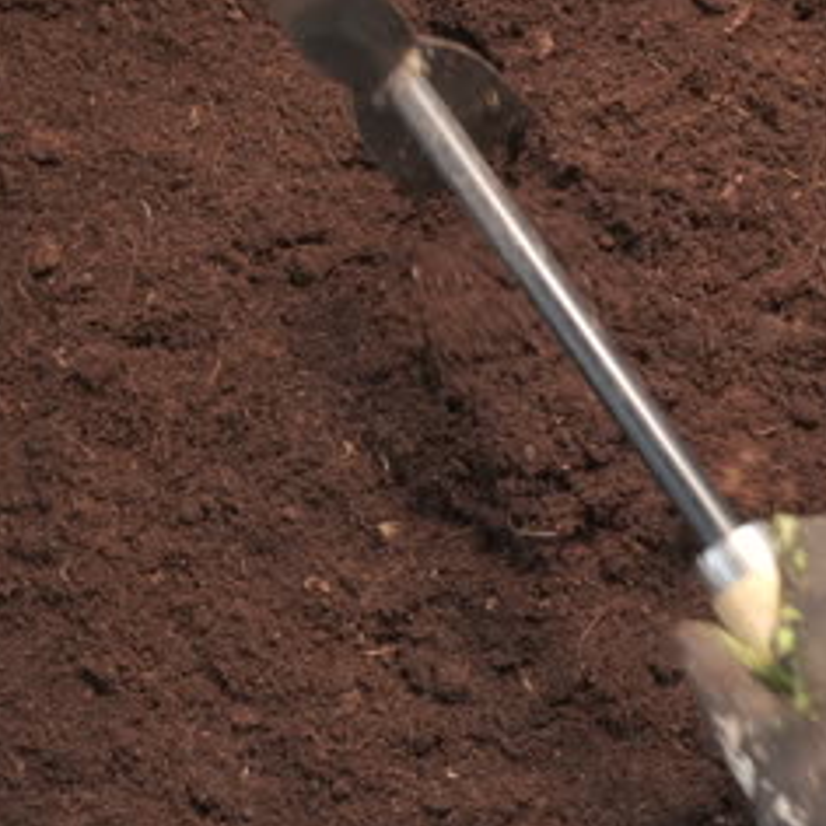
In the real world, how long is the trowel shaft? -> 20.0 centimeters.
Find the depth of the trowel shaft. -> 81.8 centimeters.
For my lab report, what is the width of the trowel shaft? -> 1.4 centimeters.
